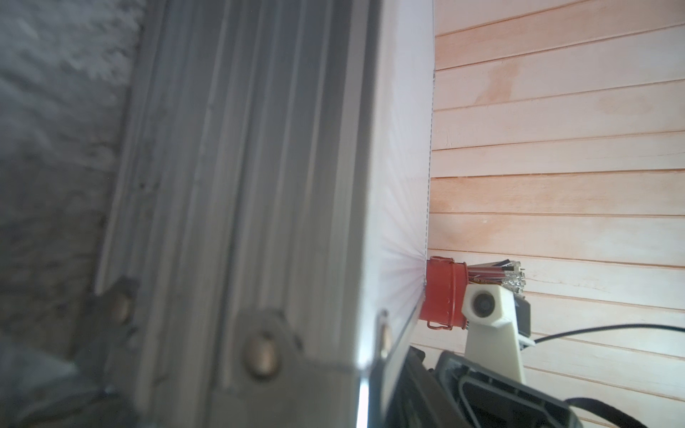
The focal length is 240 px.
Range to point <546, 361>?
Around 44.9 cm.
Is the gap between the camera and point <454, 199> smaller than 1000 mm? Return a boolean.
True
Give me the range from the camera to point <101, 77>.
Around 5.4 cm.
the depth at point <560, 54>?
Maybe 37.8 cm.
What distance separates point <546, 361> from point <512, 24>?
It's about 56.0 cm.
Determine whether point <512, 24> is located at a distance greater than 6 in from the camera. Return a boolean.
True
